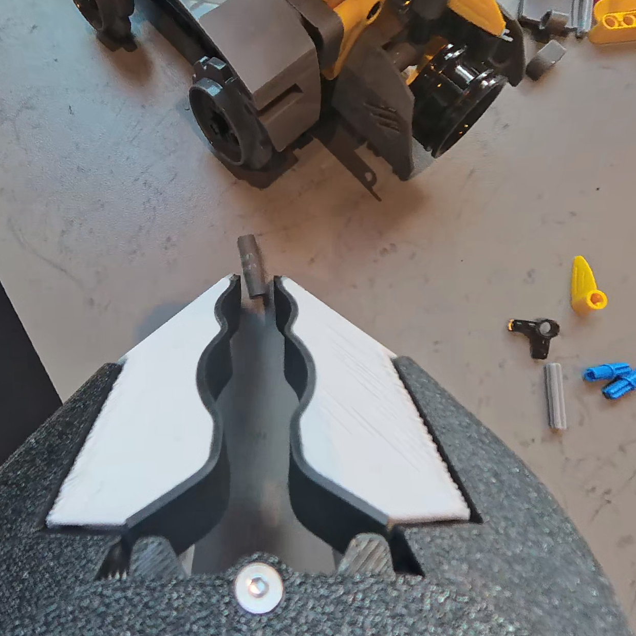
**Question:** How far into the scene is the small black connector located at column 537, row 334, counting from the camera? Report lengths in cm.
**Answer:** approximately 16.5 cm

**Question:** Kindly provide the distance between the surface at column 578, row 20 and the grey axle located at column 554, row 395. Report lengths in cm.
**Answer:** approximately 16.5 cm

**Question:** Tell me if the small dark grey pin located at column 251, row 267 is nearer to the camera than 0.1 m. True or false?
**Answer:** false

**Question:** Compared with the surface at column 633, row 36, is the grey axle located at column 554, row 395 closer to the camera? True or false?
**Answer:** true

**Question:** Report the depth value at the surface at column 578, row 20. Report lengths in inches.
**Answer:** approximately 7.9 in

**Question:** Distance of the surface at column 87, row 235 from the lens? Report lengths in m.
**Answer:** approximately 0.152 m

